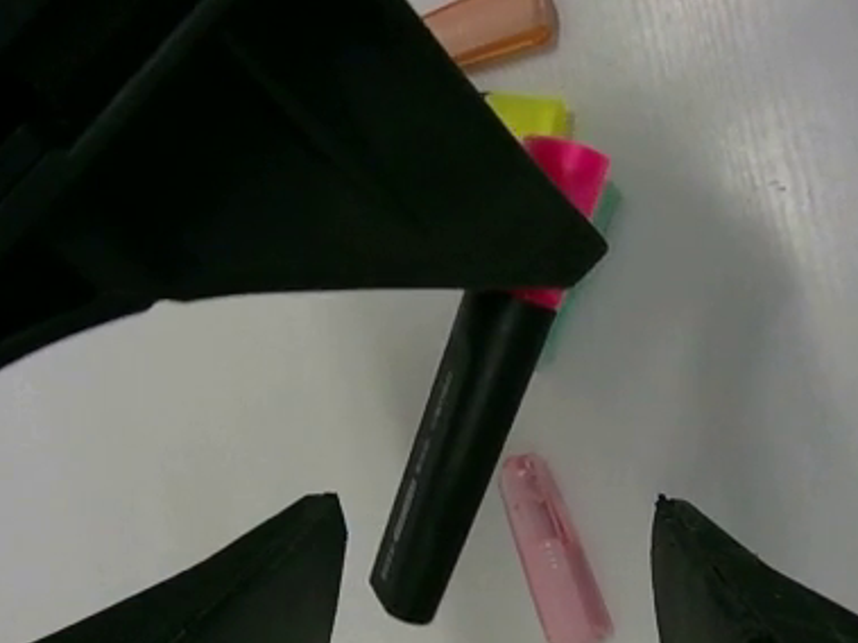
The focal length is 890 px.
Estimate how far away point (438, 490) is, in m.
0.18
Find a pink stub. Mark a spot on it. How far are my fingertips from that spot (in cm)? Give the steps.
Where the fingertips would meet: at (489, 519), depth ≈ 14.9 cm
Pink stub: at (560, 553), depth ≈ 37.1 cm
Forward = object depth − fingertip depth = 37.1 − 14.9 = 22.2 cm
Right of the fingertips ≈ 2.0 cm
Down from the fingertips ≈ 4.2 cm
Total distance = √(forward² + right² + down²) = √(22.2² + 2.0² + 4.2²) = 22.7 cm
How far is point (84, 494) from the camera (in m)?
0.48
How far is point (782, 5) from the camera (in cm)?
32.3
